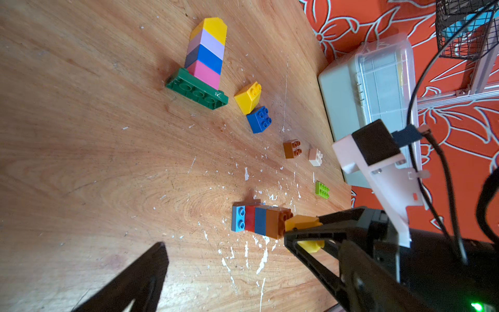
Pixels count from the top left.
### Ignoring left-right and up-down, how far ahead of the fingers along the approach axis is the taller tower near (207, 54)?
About 16.2 cm along the axis.

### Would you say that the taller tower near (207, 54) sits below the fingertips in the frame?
No.

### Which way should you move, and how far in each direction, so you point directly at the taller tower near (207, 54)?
Shift it 5.1 cm left and 9.0 cm up.

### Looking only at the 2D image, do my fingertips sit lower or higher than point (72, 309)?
The fingertips are higher in the 2D image.

